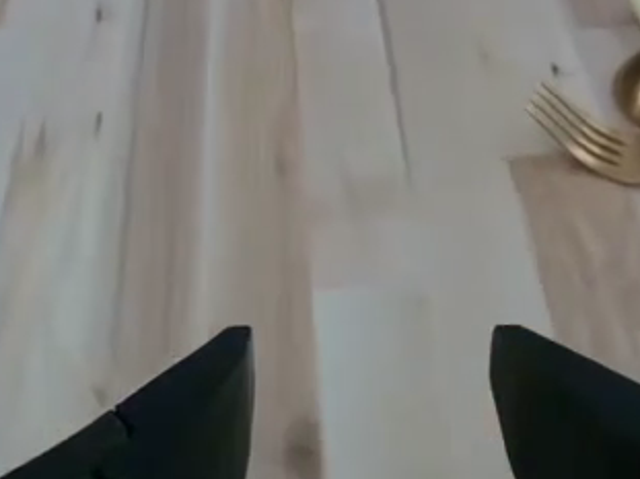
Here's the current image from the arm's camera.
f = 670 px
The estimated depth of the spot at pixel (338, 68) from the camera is 12.6 in.
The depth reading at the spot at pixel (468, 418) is 9.0 in.
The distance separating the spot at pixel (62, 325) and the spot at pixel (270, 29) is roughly 7.0 in.
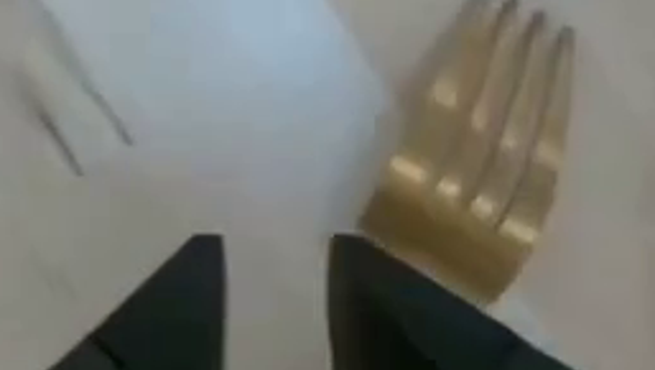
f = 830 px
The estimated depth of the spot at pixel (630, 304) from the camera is 6.3 in.
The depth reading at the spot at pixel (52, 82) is 5.6 in.
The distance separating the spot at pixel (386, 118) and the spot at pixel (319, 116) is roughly 0.5 in.
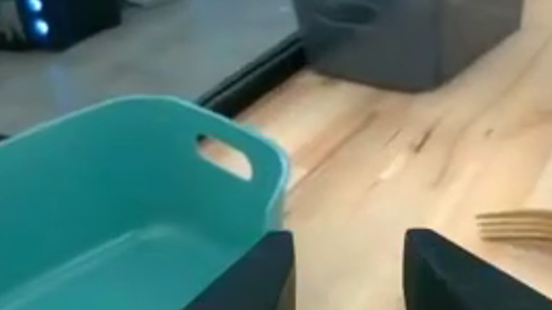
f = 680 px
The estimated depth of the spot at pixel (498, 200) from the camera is 14.7 in.
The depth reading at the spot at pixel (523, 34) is 22.7 in.
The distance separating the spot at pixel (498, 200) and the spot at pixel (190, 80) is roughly 95.8 in.
